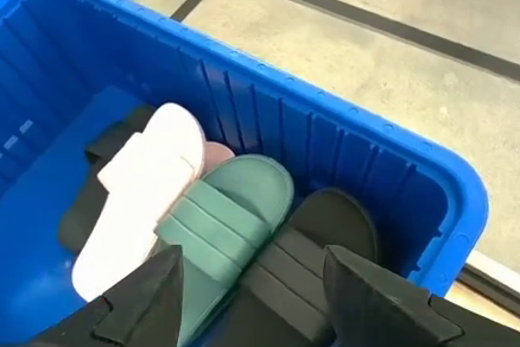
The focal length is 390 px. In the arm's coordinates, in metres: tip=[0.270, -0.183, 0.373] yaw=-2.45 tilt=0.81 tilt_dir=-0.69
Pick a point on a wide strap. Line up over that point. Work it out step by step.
Wide strap: at (221, 233)
Going straight down, the gripper lands at: (296, 337)
Gap right in the picture ≈ -0.064 m
Gap up in the picture ≈ 0.094 m
Picture right, in the arm's axes = (cos(yaw), sin(yaw)) = (cos(-2.45), sin(-2.45)) = (-0.770, -0.638)
Picture up, in the arm's axes = (-sin(yaw), cos(yaw)) = (0.638, -0.770)
Move = gap right * picture right + gap up * picture up = -0.064 * (-0.770, -0.638) + 0.094 * (0.638, -0.770) = (0.109, -0.032) m
Target = tip + move = (0.270, -0.183) + (0.109, -0.032) = (0.379, -0.215) m
Length of the move = sqrt(0.109^2 + (-0.032)^2) = 0.114 m
Already lined up (within 0.02 m)? 0.114 >= 0.02, so no
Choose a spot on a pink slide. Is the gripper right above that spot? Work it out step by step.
Pink slide: at (165, 156)
Going straight down, the gripper lands at: (296, 337)
Gap right in the picture ≈ -0.129 m
Gap up in the picture ≈ 0.190 m
Picture right, in the arm's axes = (cos(yaw), sin(yaw)) = (cos(-2.45), sin(-2.45)) = (-0.770, -0.638)
Picture up, in the arm's axes = (-sin(yaw), cos(yaw)) = (0.638, -0.770)
Move = gap right * picture right + gap up * picture up = -0.129 * (-0.770, -0.638) + 0.190 * (0.638, -0.770) = (0.221, -0.064) m
Target = tip + move = (0.270, -0.183) + (0.221, -0.064) = (0.491, -0.247) m
Length of the move = sqrt(0.221^2 + (-0.064)^2) = 0.230 m
Lined up (within 0.02 m)? 0.230 >= 0.02, so no
